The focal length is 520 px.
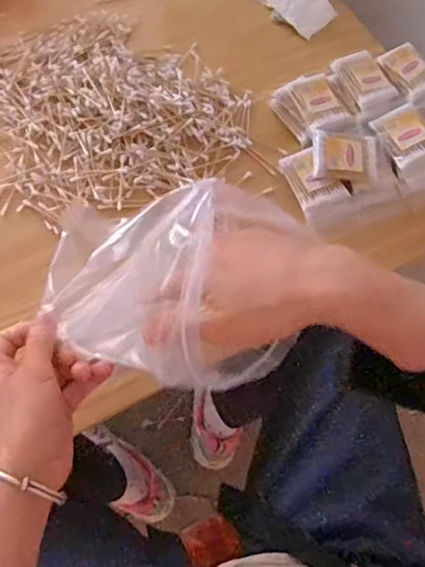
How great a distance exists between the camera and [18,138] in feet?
1.831

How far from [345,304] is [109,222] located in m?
0.222

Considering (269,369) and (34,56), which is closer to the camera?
(269,369)

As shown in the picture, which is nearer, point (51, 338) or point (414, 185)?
point (51, 338)

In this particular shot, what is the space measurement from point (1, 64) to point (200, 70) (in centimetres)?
25.3

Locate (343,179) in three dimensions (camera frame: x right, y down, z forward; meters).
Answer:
(0.146, -0.119, 0.594)

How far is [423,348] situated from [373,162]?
32.5 cm

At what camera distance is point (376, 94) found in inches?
23.49

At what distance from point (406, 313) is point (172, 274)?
0.445 feet

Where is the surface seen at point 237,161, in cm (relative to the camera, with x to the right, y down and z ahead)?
(2.9, -14.7, 61.1)

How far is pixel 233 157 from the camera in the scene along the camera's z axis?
0.611 m

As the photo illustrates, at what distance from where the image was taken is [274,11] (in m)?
0.680

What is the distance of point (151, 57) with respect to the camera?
64.2 centimetres

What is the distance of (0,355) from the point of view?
1.193ft

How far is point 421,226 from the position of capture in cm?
61.3

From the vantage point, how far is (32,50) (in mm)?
609

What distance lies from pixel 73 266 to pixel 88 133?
0.226 meters

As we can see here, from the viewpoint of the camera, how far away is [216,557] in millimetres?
528

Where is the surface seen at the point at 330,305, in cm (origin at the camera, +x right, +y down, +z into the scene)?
(6.6, 1.1, 31.1)

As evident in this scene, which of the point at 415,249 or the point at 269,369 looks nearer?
the point at 269,369

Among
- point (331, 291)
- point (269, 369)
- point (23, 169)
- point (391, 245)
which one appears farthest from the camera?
point (391, 245)

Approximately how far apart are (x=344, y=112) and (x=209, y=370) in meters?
0.421

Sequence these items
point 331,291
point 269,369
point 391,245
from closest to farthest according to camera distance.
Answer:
point 331,291 → point 269,369 → point 391,245
